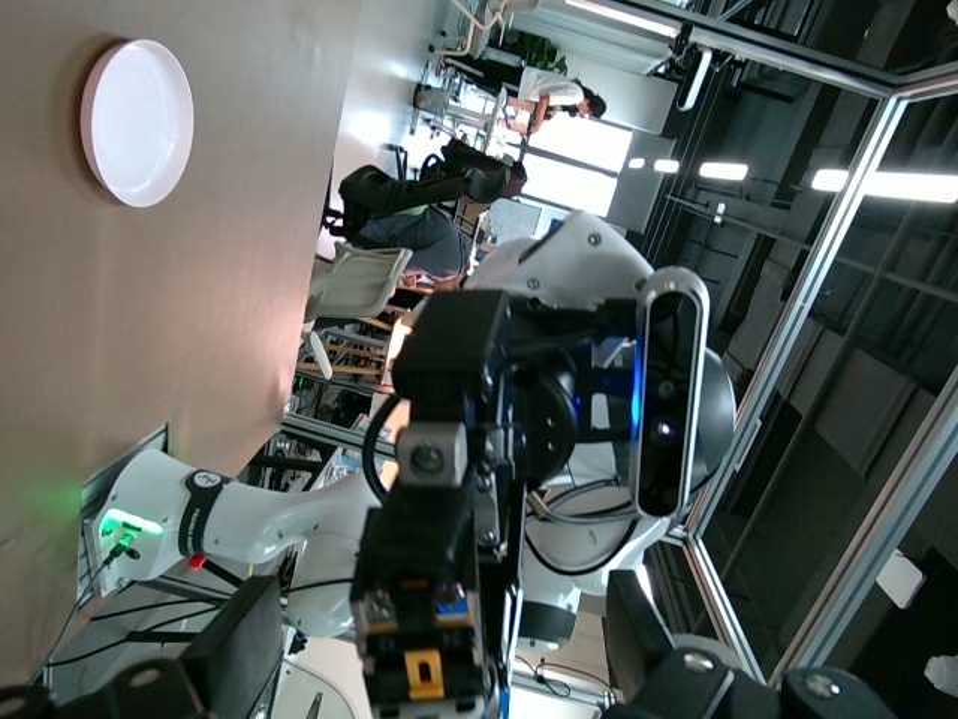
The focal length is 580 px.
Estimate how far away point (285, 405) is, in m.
1.540
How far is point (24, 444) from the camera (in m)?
0.636
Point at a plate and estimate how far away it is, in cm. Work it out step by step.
Pixel: (138, 98)
Endpoints: (136, 41), (136, 205)
Size in pixels = 205 − 41 = 164 px
True size ≈ 17.7 cm
Depth = focal length × true size / size in pixels = 580 × 17.7 / 164 = 62.6 cm
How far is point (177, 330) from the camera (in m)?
0.888
